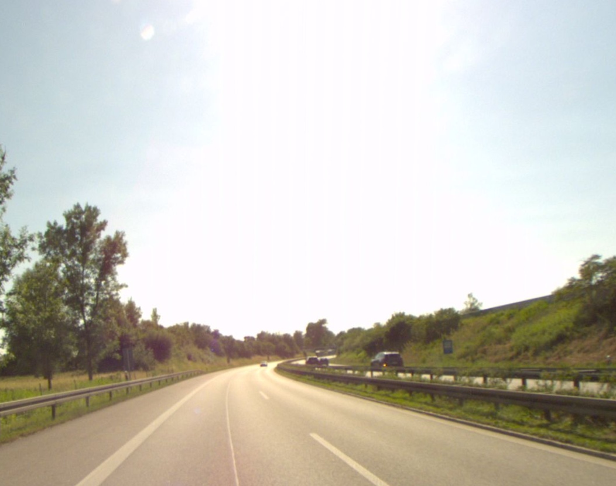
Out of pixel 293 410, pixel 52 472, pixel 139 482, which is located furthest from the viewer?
pixel 293 410

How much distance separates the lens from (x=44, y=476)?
695 centimetres

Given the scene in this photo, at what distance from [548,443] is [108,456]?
797 centimetres

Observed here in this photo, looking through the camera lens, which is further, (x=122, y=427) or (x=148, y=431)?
(x=122, y=427)

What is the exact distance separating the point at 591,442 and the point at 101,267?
39100 millimetres

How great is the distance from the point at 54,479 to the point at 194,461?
234cm

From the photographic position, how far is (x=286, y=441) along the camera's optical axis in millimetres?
10757

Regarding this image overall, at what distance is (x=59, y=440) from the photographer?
10488 millimetres

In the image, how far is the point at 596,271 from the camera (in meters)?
43.7

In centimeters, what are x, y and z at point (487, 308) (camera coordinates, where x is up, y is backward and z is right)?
(-848, -7020, 2101)

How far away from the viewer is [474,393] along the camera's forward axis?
47.3 ft

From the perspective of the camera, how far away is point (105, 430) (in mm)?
12284

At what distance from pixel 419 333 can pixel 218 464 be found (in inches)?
2947

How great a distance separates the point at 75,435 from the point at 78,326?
3159cm

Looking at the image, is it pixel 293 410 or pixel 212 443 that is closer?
pixel 212 443

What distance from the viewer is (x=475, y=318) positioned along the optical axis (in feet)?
234

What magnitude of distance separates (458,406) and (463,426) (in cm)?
235

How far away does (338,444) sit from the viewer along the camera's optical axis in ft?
34.1

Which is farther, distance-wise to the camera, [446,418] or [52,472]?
[446,418]

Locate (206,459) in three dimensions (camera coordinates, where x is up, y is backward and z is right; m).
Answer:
(-3.67, -8.53, -1.75)

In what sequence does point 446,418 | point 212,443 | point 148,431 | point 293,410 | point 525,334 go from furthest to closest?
point 525,334
point 293,410
point 446,418
point 148,431
point 212,443

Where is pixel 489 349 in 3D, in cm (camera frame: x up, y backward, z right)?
(-1021, -5285, 1635)

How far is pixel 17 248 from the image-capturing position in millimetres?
23506
